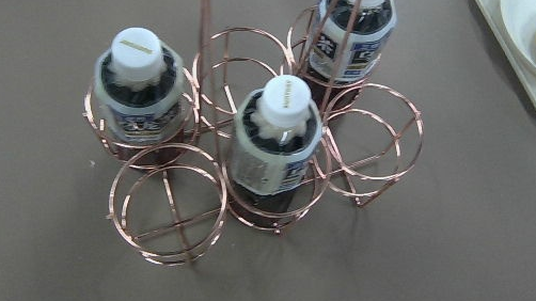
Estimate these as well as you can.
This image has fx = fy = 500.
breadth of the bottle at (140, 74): 0.058m
